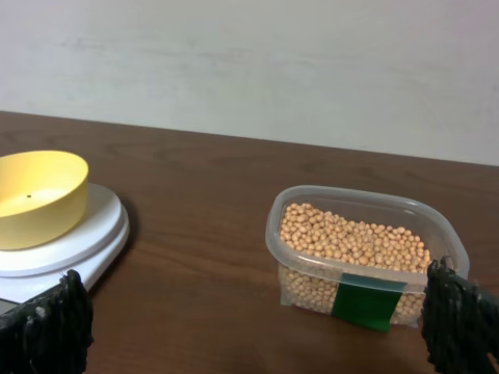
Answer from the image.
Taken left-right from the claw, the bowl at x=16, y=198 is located 23.5 cm to the left.
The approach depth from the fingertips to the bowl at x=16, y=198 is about 22.6 cm.
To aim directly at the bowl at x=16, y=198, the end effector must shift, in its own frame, down.
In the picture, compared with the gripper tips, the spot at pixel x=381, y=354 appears lower.
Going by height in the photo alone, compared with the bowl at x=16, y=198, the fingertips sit lower.
